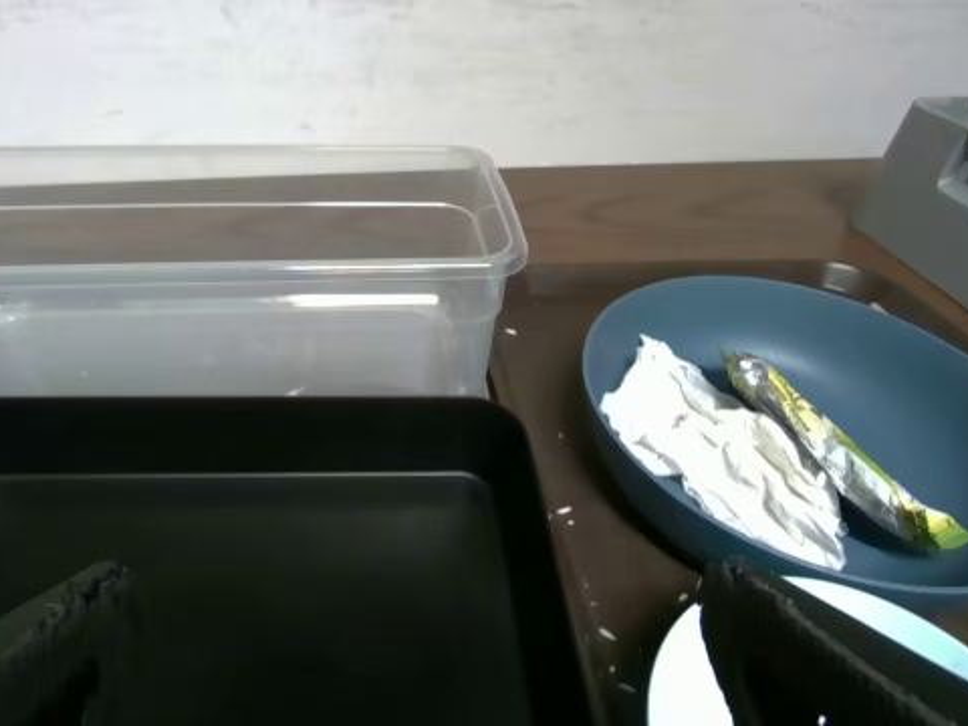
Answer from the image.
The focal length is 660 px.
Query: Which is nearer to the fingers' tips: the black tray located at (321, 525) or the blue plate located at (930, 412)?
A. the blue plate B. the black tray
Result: B. the black tray
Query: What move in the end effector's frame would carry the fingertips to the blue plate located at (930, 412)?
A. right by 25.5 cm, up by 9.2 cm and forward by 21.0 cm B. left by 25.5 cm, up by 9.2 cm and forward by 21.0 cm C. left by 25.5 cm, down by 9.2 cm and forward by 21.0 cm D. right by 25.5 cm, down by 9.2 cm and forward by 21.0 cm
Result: D. right by 25.5 cm, down by 9.2 cm and forward by 21.0 cm
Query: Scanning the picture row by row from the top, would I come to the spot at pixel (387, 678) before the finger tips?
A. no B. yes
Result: A. no
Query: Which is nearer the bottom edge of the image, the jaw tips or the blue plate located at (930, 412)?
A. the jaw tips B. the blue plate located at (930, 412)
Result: A. the jaw tips
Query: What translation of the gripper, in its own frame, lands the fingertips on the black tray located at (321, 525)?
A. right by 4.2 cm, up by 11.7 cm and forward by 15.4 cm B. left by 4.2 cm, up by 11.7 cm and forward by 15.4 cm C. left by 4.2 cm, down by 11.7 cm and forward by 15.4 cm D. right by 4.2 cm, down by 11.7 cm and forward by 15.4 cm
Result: C. left by 4.2 cm, down by 11.7 cm and forward by 15.4 cm
